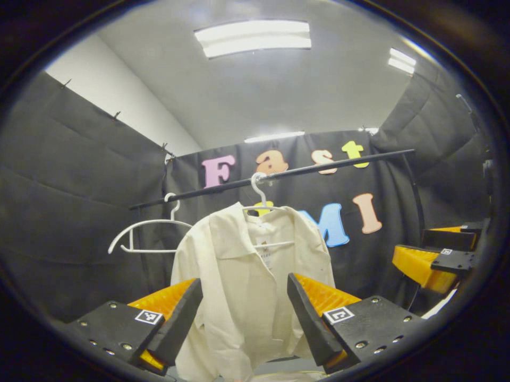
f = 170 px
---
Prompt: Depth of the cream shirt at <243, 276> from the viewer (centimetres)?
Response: 28.7

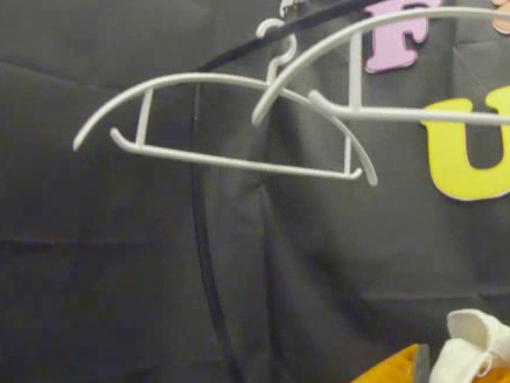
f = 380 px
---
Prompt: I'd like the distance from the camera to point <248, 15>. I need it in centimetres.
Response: 126.8

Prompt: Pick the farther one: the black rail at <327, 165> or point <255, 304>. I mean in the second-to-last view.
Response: black rail at <327, 165>

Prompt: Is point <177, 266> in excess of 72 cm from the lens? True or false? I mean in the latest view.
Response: true

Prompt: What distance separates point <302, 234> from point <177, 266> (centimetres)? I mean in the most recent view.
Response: 37.3

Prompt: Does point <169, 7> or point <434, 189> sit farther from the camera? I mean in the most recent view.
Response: point <169, 7>

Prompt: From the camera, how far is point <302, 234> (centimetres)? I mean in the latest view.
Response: 106.4

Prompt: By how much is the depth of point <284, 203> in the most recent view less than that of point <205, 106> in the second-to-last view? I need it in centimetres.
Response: 86.0

